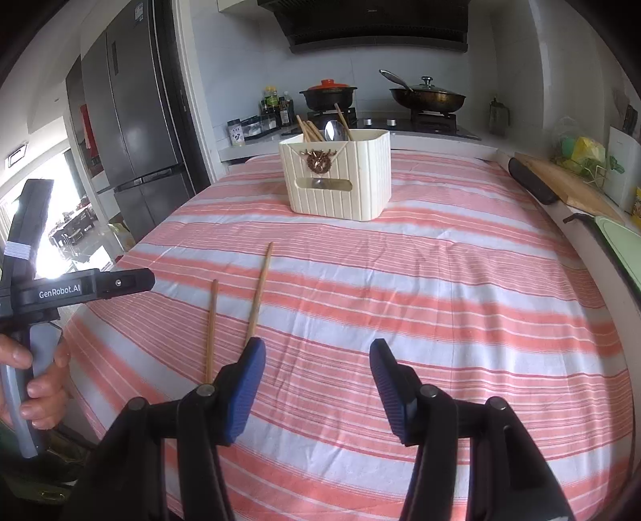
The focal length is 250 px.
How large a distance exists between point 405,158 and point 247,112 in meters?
0.837

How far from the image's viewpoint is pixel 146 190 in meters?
1.043

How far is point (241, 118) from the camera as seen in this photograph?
943mm

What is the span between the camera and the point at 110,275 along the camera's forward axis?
128mm

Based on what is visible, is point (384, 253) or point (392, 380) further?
point (384, 253)

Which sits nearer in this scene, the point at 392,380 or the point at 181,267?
the point at 392,380

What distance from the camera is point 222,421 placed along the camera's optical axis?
65mm

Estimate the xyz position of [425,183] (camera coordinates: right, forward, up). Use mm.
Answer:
(228, 454, 195)

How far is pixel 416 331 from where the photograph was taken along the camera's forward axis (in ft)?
0.693

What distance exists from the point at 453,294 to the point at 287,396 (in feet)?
0.641

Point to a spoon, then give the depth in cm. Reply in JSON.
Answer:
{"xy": [335, 130], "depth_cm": 38.9}

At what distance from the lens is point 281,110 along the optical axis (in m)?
1.080

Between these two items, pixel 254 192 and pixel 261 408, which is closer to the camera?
pixel 261 408

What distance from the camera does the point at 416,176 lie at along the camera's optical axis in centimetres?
49.0

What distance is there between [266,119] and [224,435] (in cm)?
121.9

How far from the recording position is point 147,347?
230mm

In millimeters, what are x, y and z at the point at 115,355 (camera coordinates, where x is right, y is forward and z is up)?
(-252, 220, -99)

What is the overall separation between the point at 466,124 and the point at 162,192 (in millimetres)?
1602
